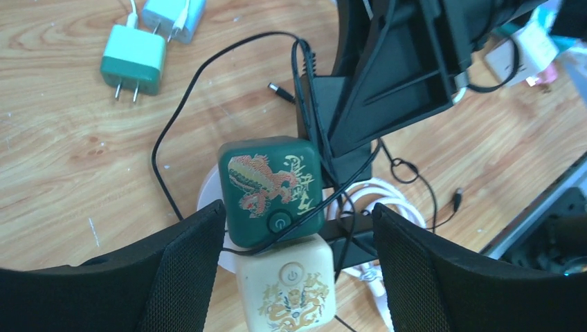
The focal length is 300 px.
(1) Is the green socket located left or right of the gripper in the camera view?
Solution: Left.
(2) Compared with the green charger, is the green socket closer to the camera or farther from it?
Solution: Closer.
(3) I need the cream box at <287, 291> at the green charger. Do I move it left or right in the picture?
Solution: Left.
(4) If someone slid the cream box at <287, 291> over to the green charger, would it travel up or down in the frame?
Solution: Up.
